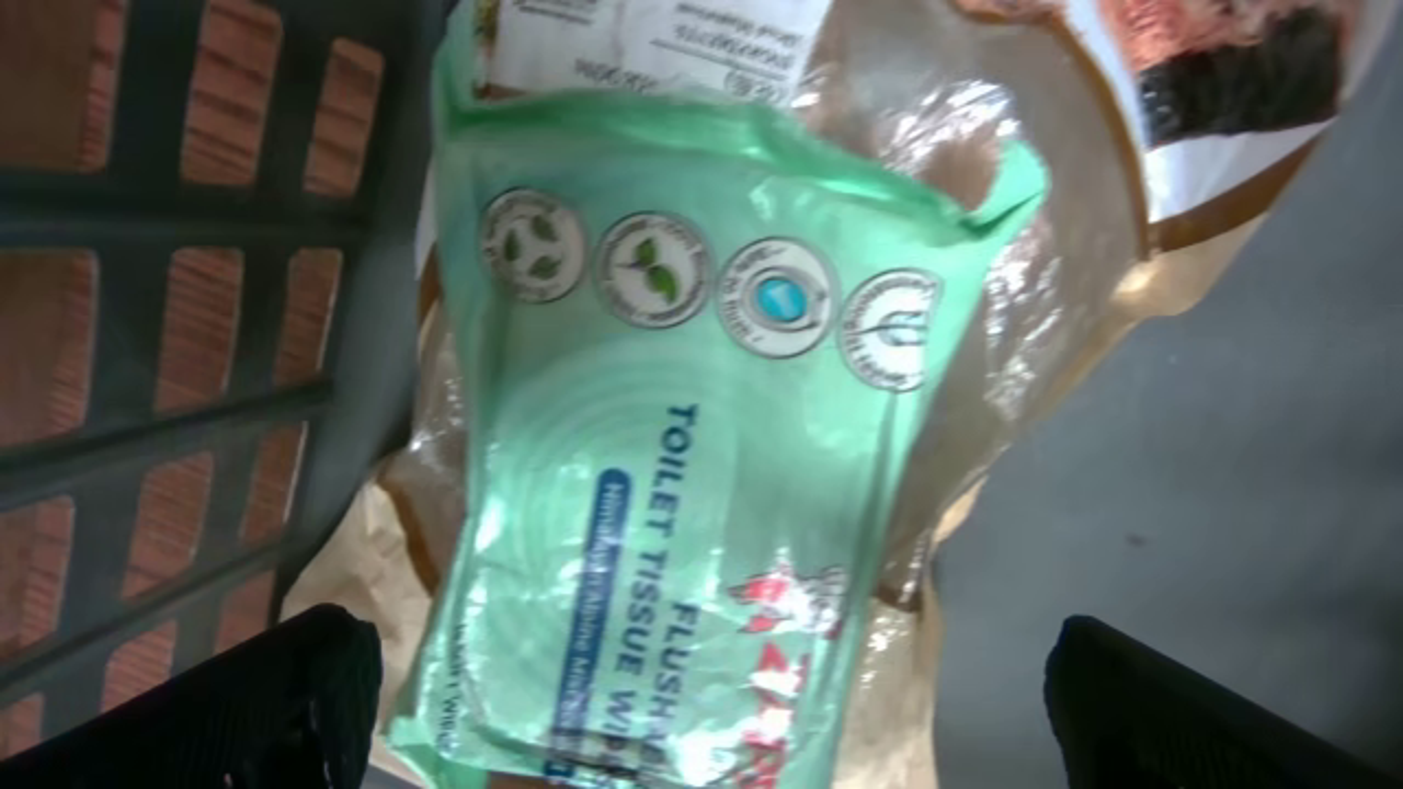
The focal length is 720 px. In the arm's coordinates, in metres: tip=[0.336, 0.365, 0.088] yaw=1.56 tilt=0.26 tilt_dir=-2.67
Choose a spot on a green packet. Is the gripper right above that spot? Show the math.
Green packet: pixel (713, 283)
Going straight down, the gripper lands at: (700, 639)
Gap right in the image ≈ 0.001 m
Gap up in the image ≈ 0.048 m
Image right, in the arm's axes = (cos(yaw), sin(yaw)) = (cos(1.56), sin(1.56)) = (0.011, 1.000)
Image up, in the arm's axes = (-sin(yaw), cos(yaw)) = (-1.000, 0.011)
Move = gap right × image right + gap up × image up = 0.001 × (0.011, 1.000) + 0.048 × (-1.000, 0.011) = (-0.048, 0.002) m
Target = tip + move = (0.336, 0.365) + (-0.048, 0.002) = (0.288, 0.367) m
Distance to move = √((-0.048)² + 0.002²) = 0.048 m
Lined up (within 0.02 m)? 0.048 ≥ 0.02, so no
